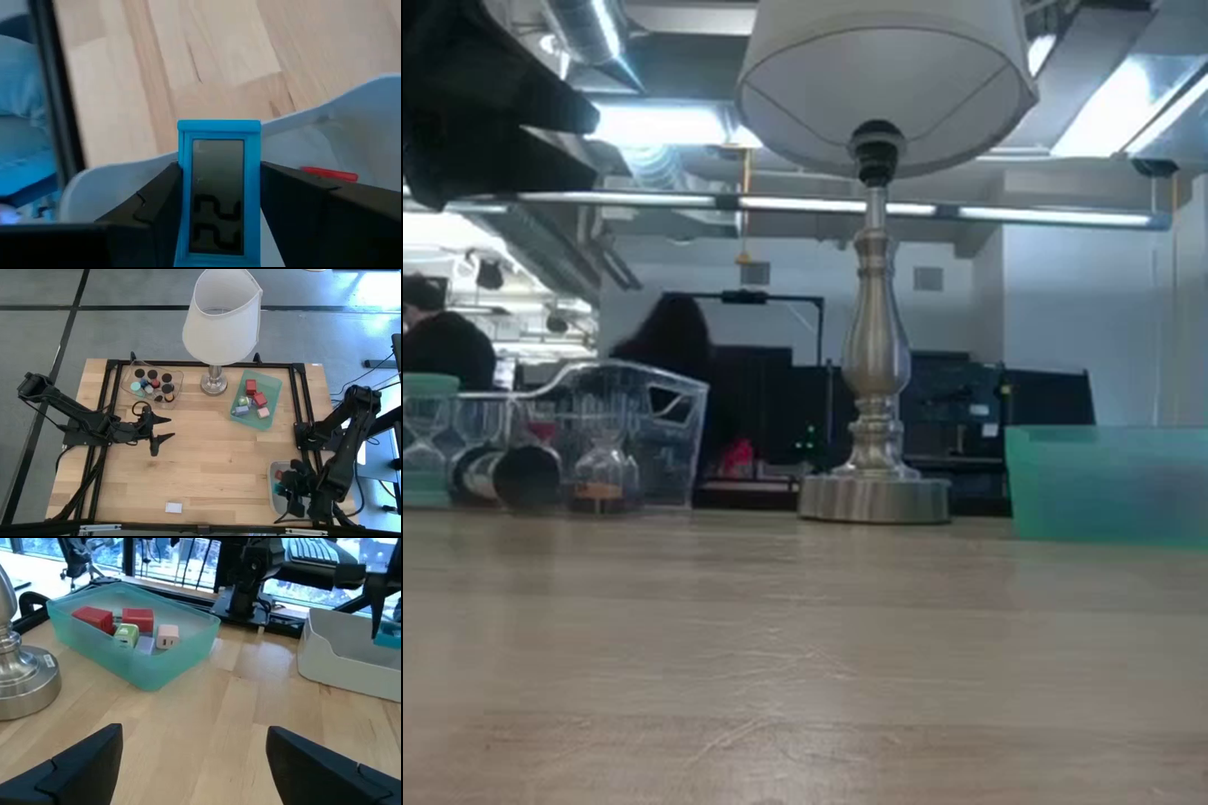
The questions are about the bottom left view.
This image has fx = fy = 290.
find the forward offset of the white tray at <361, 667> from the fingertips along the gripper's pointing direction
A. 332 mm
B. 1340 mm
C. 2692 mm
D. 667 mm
A

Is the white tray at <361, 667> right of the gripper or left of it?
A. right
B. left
A

